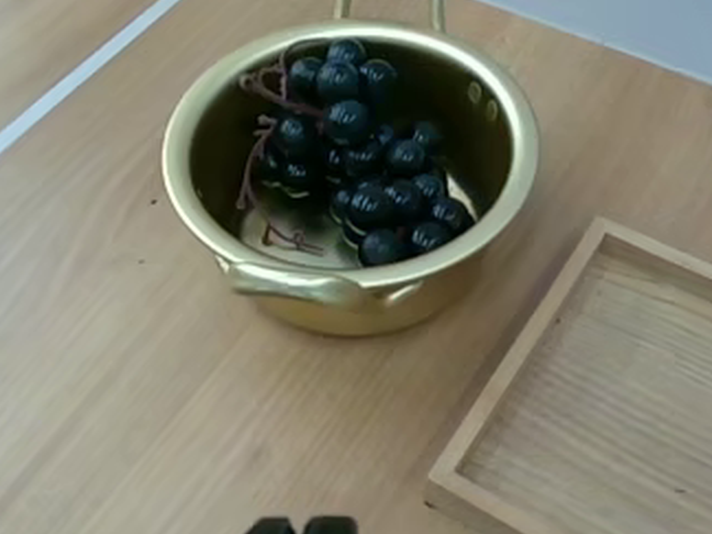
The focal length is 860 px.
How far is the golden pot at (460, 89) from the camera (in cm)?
42.7
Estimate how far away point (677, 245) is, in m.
0.430
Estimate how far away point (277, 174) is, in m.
0.433
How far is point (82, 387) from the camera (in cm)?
39.0
